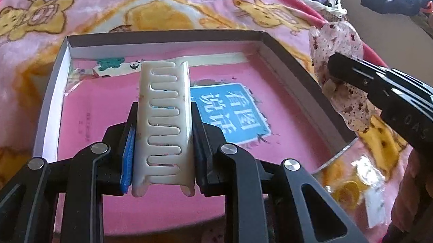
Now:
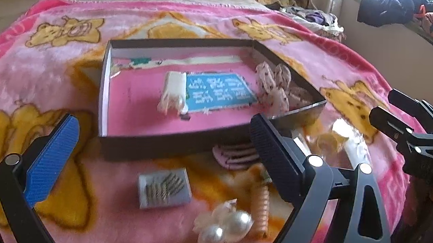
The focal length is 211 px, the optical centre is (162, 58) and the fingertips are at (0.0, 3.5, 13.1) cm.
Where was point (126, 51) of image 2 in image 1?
[90, 50]
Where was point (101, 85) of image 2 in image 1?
[44, 110]
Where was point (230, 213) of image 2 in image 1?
out of view
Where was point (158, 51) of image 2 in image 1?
[134, 48]
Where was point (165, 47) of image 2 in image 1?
[143, 43]
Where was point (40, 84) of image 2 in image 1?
out of view
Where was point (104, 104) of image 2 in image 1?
[49, 142]
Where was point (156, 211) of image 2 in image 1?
out of view
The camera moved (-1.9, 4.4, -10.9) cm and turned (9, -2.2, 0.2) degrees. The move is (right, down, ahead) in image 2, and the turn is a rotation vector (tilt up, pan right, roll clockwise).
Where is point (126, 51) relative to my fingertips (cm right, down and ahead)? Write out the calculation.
Match in image 1: (90, 50)
Lens distortion: small
With the camera's turn undone = (90, 50) rotated by (-9, 2.2, -0.2) degrees = (99, 83)
Parallax in y = 83 - 51 = 32 px
Pixels from centre = 83 - 58 = 25 px
Depth = (focal length * move down - pixels from centre * move ahead) / parallax = (211 * 4.4 - 25 * (-10.9)) / 32 = (928.4 - (-272.5)) / 32 = 1200.9 / 32 = 37.5 cm
Right of the camera = (x - centre x) * depth / focal length = (126 - 162) * 37.5 / 211 = -6.4 cm
Down from the camera = (y - centre y) * depth / focal length = (51 - 58) * 37.5 / 211 = -1.2 cm
Offset = (right, down, depth) - fingertips = (-6.4, -1.2, 37.5) - (0.0, 3.5, 13.1) = (-6.4, -4.7, 24.4) cm
Between the fingers? no
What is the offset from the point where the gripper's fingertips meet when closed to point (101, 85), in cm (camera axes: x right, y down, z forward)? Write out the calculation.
Match in image 1: (44, 110)
Lens distortion: too large to triangulate
Estimated depth ≈ 25.0 cm
Right of the camera ≈ -7.5 cm
Down from the camera ≈ 3.3 cm
Offset = (right, down, depth) - fingertips = (-7.5, 3.3, 25.0) - (0.0, 3.5, 13.1) = (-7.5, -0.2, 11.9) cm
Between the fingers? no
